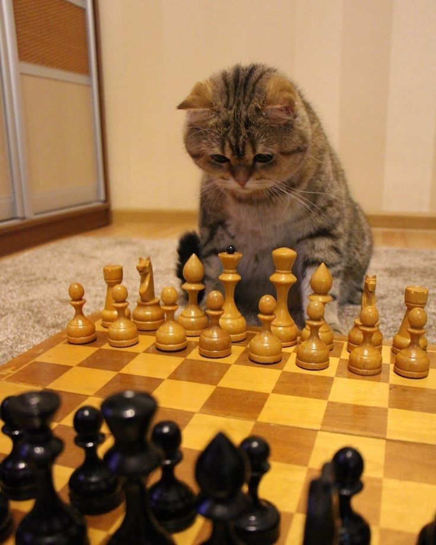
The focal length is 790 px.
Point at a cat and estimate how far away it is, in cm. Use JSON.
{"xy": [271, 189], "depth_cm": 71.7}
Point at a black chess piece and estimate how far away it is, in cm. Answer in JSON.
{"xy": [169, 486], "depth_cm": 42.3}
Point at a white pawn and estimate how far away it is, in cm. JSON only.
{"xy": [265, 336], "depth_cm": 56.4}
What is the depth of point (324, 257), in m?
0.73
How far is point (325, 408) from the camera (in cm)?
50.1
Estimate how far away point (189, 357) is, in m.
0.57
